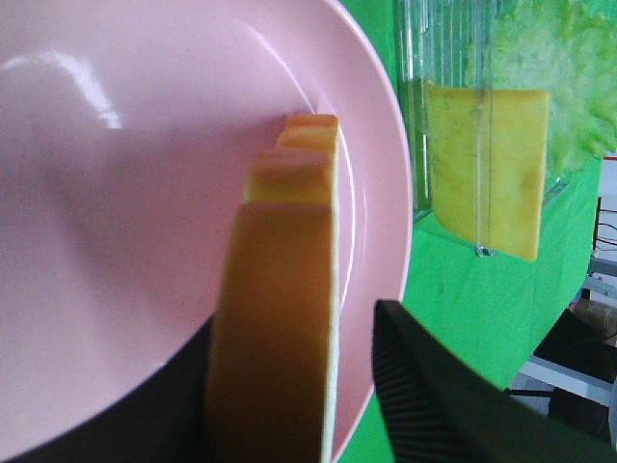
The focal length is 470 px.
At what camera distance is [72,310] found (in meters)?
0.139

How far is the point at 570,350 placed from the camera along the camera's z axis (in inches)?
65.44

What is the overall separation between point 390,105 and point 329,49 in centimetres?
3.4

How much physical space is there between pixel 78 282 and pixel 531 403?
2480mm

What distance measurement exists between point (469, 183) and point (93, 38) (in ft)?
0.589

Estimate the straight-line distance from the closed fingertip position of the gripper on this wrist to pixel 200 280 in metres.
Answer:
0.063

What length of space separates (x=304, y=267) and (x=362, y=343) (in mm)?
158

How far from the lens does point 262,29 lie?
0.160 meters

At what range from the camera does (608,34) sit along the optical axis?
279 millimetres

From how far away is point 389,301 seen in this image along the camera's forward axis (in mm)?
118

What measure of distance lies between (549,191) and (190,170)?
0.245 m

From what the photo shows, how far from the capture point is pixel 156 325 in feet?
0.527

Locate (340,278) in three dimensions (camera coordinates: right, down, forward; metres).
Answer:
(0.016, 0.031, 0.221)

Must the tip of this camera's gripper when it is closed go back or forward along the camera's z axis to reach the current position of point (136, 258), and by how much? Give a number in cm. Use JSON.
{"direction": "forward", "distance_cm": 3.0}

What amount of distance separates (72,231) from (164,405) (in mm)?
79

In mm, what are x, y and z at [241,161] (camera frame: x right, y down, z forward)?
(-24, -18, 173)

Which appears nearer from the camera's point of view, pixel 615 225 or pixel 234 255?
pixel 234 255

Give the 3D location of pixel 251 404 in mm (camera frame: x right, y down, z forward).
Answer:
(-8, 28, 69)

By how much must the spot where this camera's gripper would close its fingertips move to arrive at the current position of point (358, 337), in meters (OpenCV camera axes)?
(0.024, 0.027, 0.099)

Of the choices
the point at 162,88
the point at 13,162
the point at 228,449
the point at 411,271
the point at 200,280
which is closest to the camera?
the point at 228,449

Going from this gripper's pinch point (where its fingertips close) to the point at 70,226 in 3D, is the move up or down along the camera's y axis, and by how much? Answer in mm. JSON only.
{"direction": "up", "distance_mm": 27}

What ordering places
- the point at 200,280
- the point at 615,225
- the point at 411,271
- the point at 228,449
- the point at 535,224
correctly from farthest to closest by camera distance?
the point at 615,225 > the point at 411,271 > the point at 535,224 > the point at 200,280 > the point at 228,449

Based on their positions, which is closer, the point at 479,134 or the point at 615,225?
the point at 479,134

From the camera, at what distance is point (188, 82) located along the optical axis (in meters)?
0.150

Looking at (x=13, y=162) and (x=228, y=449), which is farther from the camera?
(x=13, y=162)

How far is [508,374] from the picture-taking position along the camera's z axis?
45.4 cm

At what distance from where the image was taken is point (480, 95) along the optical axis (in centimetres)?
21.5
